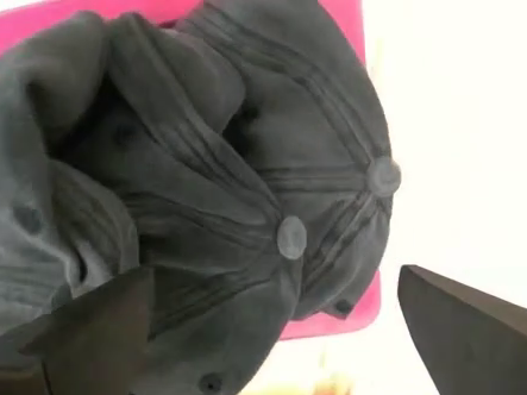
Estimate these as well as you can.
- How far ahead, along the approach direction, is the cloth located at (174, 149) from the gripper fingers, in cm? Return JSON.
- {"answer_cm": 3.8}
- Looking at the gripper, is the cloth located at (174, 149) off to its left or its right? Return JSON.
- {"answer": "left"}
